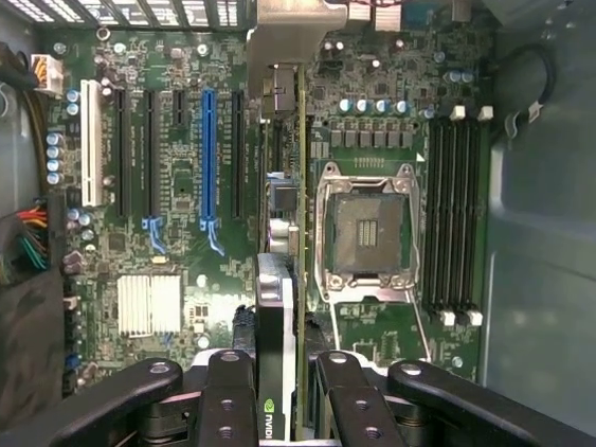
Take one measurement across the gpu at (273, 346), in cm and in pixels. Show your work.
Real size ≈ 1.2 cm
Endpoints: (256, 346), (295, 346)
Size in pixels = 295 − 256 = 39 px
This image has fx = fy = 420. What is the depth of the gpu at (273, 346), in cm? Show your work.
Distance from the camera = focal length × real size ÷ size in pixels = 420 × 1.2 ÷ 39 = 12.9 cm
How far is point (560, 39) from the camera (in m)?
0.24
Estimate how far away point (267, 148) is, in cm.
29.2
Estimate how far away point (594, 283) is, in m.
0.22
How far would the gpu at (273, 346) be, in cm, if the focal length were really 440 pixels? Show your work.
Distance from the camera = focal length × real size ÷ size in pixels = 440 × 1.2 ÷ 39 = 13.5 cm
